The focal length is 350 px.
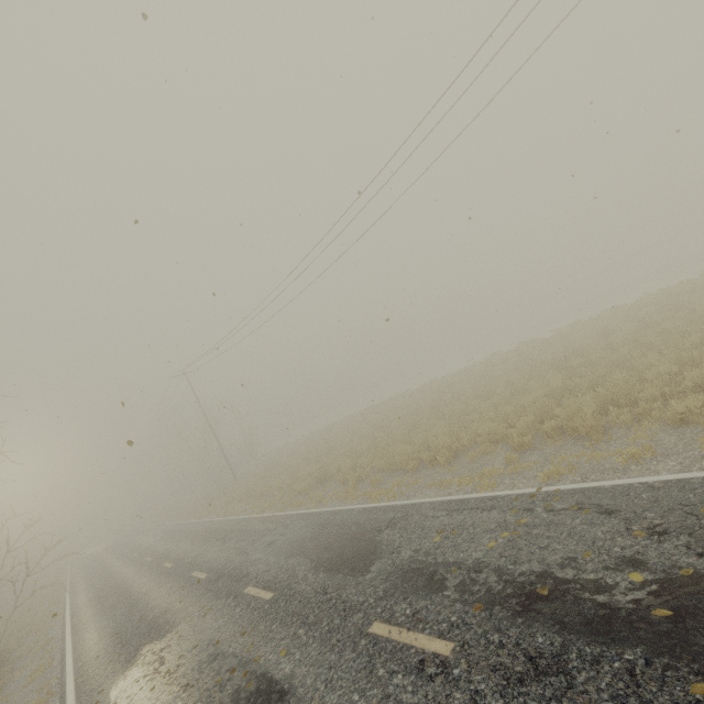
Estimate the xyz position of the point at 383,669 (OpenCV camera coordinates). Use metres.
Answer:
(0.39, 3.97, 4.41)

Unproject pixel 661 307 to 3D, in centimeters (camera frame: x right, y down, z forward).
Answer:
(1350, -194, 1534)

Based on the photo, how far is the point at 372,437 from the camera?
1861 centimetres

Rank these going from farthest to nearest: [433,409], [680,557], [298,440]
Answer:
[298,440] → [433,409] → [680,557]

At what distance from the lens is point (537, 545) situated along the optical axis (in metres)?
5.19

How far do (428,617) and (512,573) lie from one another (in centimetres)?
130

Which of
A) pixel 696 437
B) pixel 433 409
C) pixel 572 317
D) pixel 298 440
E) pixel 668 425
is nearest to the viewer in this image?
pixel 696 437

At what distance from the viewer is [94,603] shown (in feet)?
52.1

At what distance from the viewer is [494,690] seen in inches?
138

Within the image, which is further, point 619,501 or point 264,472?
point 264,472

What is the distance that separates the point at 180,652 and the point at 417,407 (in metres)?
16.8

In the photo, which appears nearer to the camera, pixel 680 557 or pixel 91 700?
pixel 680 557

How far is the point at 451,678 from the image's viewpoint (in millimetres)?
3840

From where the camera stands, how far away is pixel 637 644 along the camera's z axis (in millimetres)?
3252

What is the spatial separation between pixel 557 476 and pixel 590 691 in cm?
442

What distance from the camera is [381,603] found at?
5.65 metres

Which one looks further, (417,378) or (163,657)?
(417,378)

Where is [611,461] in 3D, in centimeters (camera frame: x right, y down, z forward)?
(496, 209, 673)

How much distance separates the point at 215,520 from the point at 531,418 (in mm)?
18738

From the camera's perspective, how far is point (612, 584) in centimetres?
396

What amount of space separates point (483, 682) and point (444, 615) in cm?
113

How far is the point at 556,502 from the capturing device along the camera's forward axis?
19.8 feet
